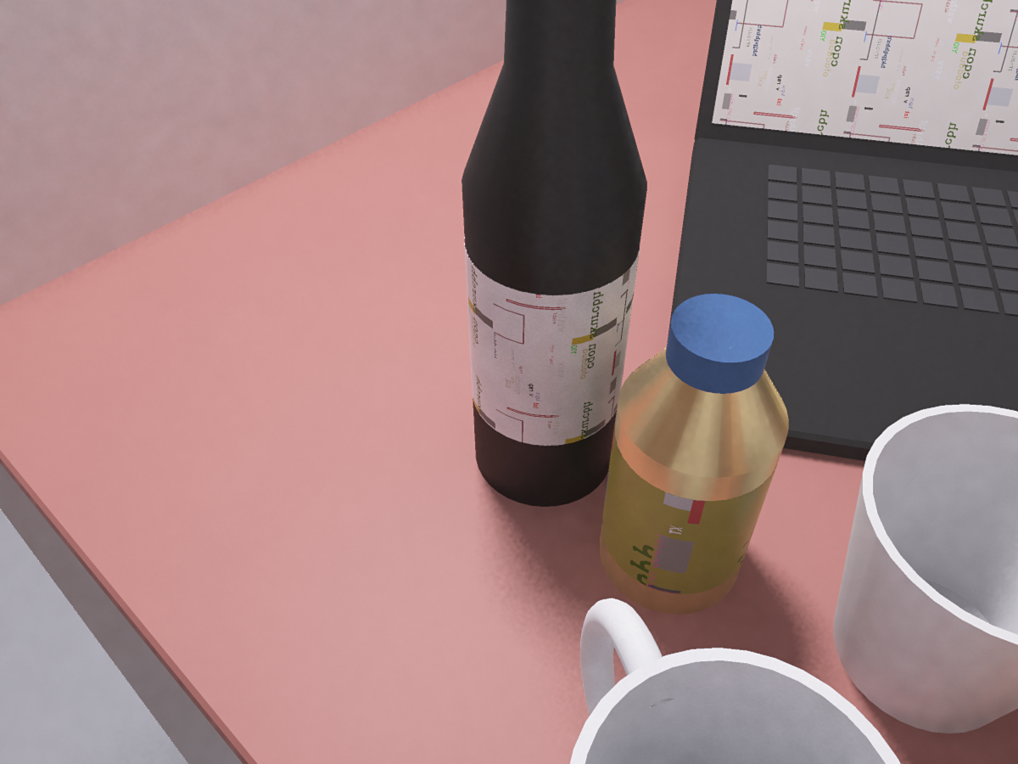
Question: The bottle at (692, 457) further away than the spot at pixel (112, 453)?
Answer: No.

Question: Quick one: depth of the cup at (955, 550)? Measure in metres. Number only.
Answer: 0.32

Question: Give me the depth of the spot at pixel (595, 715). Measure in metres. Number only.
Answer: 0.19

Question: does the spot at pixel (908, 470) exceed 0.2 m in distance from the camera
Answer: Yes.

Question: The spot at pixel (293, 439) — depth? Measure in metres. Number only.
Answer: 0.38

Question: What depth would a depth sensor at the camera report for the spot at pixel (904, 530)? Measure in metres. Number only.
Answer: 0.31

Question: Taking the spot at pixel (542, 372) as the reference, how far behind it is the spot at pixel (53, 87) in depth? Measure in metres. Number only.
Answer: 0.11

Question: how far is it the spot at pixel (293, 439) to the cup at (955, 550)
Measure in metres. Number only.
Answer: 0.27

